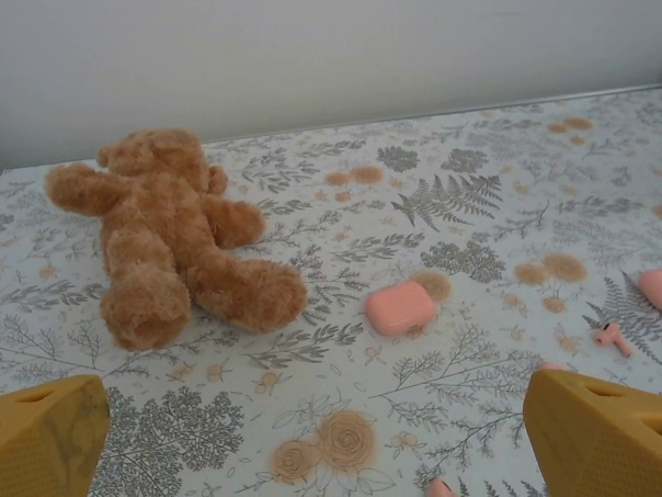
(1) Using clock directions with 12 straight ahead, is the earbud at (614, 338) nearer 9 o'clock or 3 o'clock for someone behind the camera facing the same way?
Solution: 3 o'clock
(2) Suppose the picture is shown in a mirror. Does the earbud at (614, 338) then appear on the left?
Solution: yes
